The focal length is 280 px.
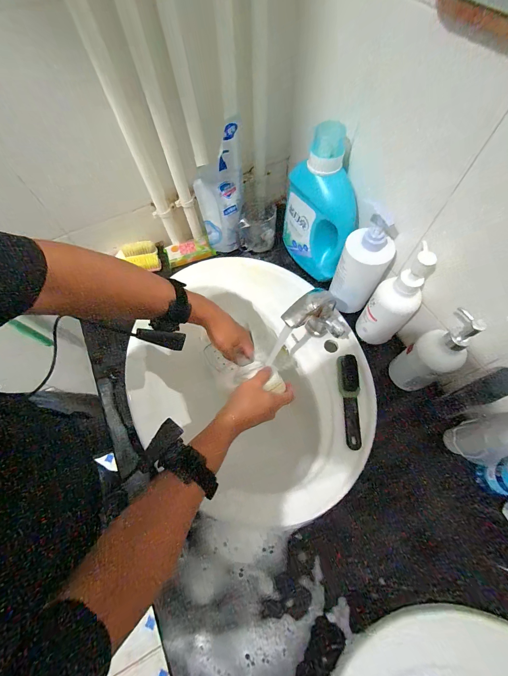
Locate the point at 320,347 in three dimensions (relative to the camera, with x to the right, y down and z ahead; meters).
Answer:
(0.133, 0.019, 0.552)

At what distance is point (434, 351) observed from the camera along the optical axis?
424 millimetres

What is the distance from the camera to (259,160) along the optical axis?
0.616 m

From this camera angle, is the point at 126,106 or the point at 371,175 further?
the point at 371,175

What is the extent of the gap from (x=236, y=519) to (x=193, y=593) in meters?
0.109

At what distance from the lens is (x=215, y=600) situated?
404 mm

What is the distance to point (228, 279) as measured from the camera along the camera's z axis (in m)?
0.633

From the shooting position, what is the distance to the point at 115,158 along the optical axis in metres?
0.521

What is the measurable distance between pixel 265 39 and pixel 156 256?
443 mm

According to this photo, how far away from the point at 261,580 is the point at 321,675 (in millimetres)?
125

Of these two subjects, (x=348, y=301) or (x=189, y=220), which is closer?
(x=348, y=301)

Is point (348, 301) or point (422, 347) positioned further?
point (348, 301)

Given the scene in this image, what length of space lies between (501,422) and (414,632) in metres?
0.312

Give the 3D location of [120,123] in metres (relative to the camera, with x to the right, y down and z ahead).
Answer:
(-0.234, -0.378, 0.481)

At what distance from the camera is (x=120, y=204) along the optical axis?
57.5 cm

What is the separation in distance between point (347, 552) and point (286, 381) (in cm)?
27.3

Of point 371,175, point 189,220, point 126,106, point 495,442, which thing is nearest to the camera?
point 495,442

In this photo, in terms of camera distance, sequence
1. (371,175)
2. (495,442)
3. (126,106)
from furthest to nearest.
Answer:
1. (371,175)
2. (126,106)
3. (495,442)

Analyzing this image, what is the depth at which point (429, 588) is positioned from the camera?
15.39 inches

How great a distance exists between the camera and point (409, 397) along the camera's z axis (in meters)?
0.505

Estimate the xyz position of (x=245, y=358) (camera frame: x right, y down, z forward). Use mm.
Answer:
(-16, 36, 513)

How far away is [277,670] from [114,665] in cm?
97.5

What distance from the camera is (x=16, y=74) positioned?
1.262ft
